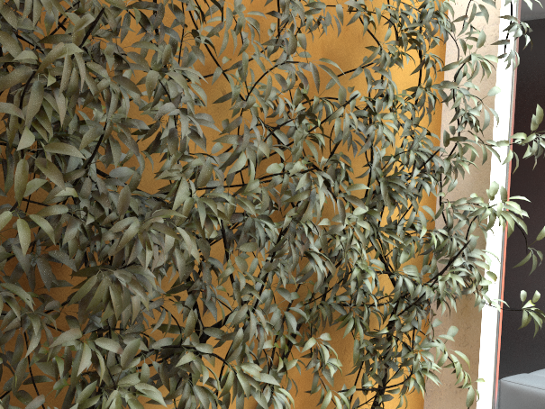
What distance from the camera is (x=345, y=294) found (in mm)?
2618

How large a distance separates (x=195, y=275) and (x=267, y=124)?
26.8 inches

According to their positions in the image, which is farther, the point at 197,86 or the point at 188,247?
the point at 197,86

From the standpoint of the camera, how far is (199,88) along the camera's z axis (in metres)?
2.13

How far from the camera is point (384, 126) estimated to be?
269cm

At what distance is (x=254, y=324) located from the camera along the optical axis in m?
2.11

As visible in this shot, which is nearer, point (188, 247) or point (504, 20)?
point (188, 247)

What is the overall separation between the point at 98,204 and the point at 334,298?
1.21 metres

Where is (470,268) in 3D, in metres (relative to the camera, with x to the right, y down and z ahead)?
(0.71, 0.23, 2.85)

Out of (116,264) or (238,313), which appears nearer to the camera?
(116,264)

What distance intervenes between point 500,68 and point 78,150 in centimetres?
197

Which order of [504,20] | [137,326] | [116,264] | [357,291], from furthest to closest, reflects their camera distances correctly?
1. [504,20]
2. [357,291]
3. [137,326]
4. [116,264]

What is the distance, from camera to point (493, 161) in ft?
10.3

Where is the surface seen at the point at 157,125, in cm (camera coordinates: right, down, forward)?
(-30, -21, 209)

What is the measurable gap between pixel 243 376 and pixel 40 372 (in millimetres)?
543

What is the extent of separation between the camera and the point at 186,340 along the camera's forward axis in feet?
6.75

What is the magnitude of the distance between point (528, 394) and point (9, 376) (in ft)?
7.57

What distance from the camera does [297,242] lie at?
208cm

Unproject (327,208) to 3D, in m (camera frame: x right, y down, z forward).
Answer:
(0.20, 0.01, 2.86)

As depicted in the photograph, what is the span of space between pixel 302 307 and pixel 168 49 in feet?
3.90

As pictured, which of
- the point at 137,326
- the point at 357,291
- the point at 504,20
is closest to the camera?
the point at 137,326

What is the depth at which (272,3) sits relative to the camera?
103 inches

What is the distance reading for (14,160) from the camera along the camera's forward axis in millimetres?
1764
